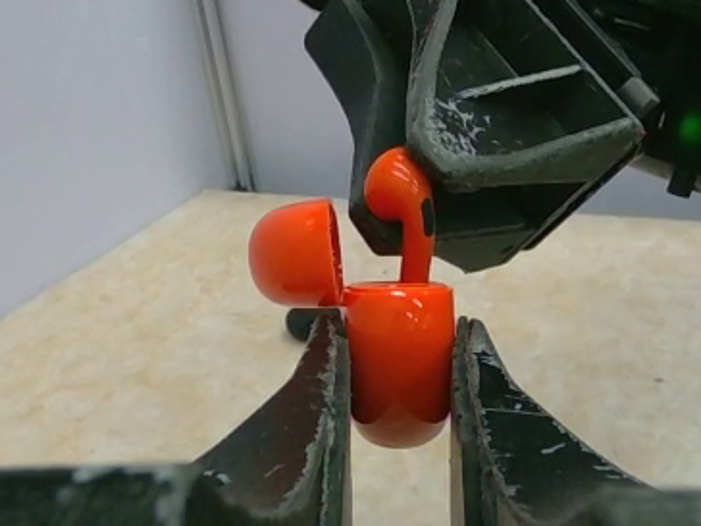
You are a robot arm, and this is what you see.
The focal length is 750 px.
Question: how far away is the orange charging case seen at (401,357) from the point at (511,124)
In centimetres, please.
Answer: The distance separating the point at (511,124) and the orange charging case seen at (401,357) is roughly 7.8 centimetres.

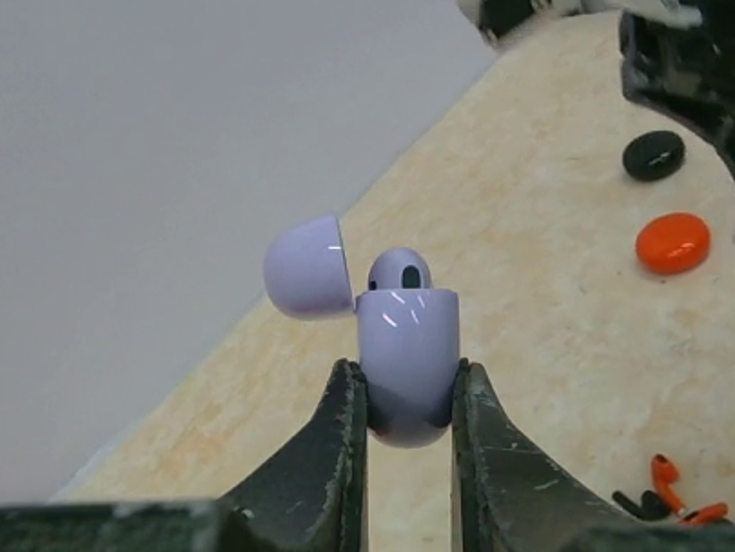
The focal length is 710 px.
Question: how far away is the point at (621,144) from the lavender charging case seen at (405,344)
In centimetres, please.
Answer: The distance separating the lavender charging case seen at (405,344) and the point at (621,144) is roughly 53.8 centimetres.

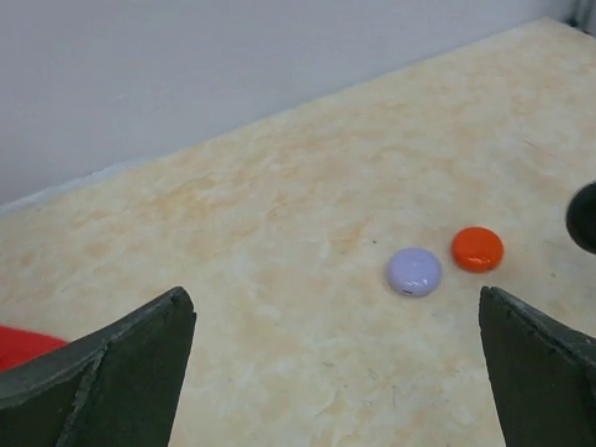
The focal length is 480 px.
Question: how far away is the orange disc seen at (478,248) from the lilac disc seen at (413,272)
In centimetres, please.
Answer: The distance separating the lilac disc seen at (413,272) and the orange disc seen at (478,248) is roughly 6.7 centimetres.

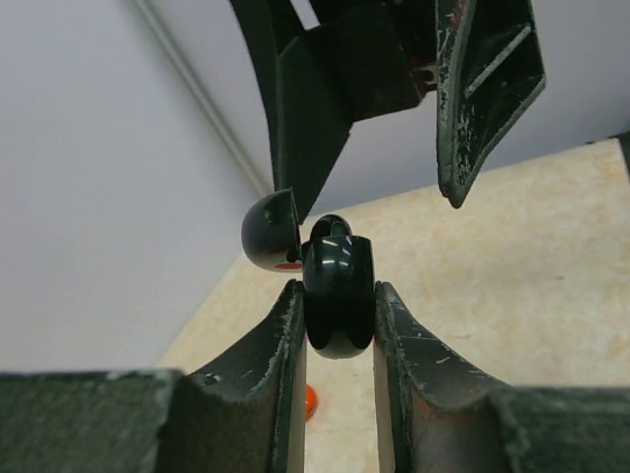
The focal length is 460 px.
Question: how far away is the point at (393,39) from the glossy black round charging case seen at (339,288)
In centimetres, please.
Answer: The distance separating the glossy black round charging case seen at (339,288) and the point at (393,39) is roughly 12.6 centimetres.

